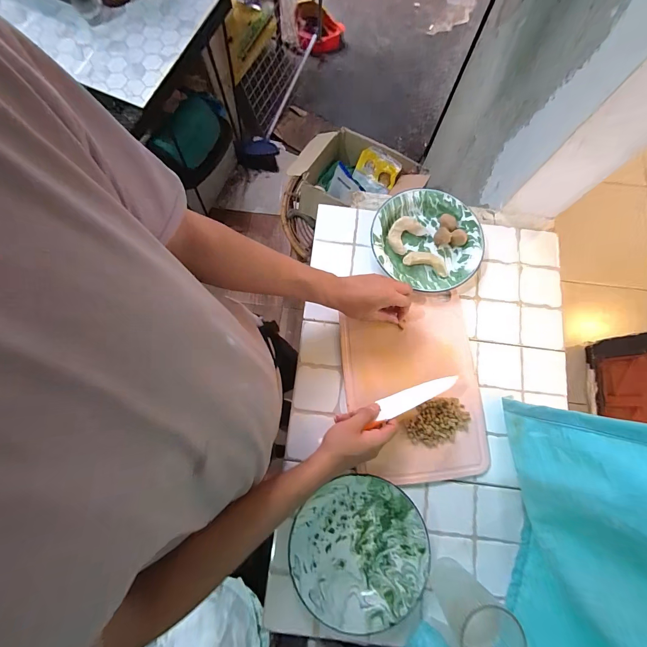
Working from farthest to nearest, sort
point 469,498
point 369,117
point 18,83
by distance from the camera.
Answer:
point 369,117 > point 469,498 > point 18,83

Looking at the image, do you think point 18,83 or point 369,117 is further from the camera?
point 369,117

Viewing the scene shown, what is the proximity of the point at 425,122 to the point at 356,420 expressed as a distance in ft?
6.234

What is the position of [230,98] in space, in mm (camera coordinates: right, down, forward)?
(-445, -1083, 1516)

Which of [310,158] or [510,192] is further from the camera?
[310,158]

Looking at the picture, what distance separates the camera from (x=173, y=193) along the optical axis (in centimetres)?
30.8

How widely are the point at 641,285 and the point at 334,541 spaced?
2.029m

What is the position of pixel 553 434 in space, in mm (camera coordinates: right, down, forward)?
(297, 143, 408)

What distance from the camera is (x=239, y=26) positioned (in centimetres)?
163.5

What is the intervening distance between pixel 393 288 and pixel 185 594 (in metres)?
0.481

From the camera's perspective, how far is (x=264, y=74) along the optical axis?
1.571 metres

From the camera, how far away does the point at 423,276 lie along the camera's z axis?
0.617 m

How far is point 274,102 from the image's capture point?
165.1 cm

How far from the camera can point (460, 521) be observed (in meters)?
0.527

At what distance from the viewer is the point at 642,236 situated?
65.98 inches

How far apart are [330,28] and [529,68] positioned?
5.509 feet

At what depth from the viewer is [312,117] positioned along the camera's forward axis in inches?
68.17

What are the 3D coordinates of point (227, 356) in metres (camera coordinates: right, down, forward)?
(-0.089, 0.031, 0.295)

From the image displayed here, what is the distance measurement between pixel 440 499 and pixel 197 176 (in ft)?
4.444

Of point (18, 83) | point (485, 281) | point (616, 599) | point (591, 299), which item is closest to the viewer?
point (18, 83)

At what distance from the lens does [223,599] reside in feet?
1.991

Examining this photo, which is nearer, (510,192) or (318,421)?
(318,421)

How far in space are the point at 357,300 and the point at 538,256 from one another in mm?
402
